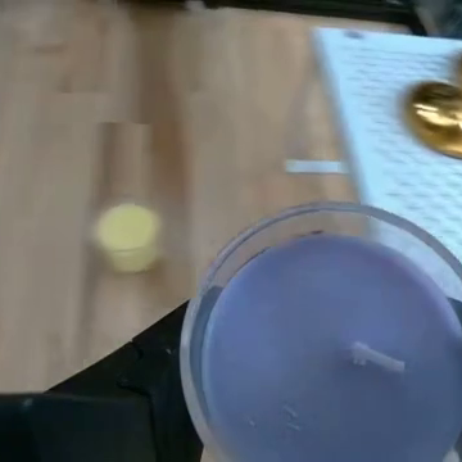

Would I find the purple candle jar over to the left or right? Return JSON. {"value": "right"}
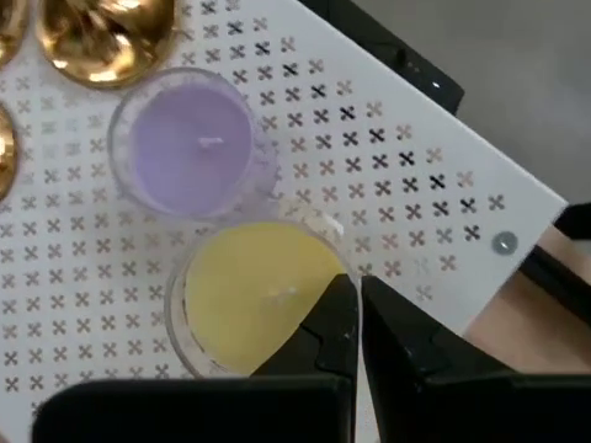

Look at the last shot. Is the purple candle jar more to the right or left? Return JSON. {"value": "left"}
